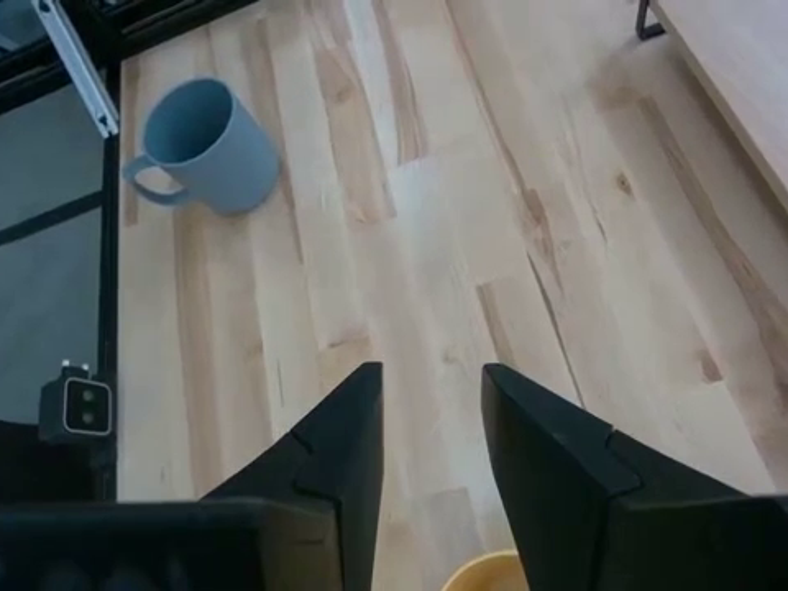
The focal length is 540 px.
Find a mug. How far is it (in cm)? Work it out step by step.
Pixel: (191, 120)
Endpoints: (153, 110), (250, 207)
Span in pixels = sqrt((250 - 153)^2 + (207 - 110)^2) = 137 px
Actual span ≈ 11.0 cm
Distance = focal length * actual span / span in pixels = 540 * 11.0 / 137 = 43.4 cm
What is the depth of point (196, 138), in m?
0.473
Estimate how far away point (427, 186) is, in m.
0.447
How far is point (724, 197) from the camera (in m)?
0.376
